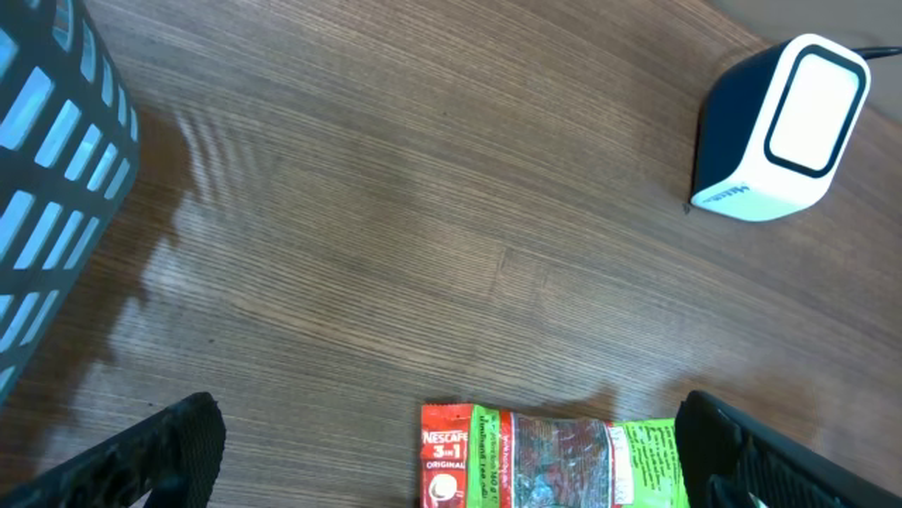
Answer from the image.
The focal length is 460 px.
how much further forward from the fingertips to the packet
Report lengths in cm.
14.3 cm.
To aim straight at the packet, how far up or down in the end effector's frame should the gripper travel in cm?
18.4 cm down.
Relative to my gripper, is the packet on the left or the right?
Right.
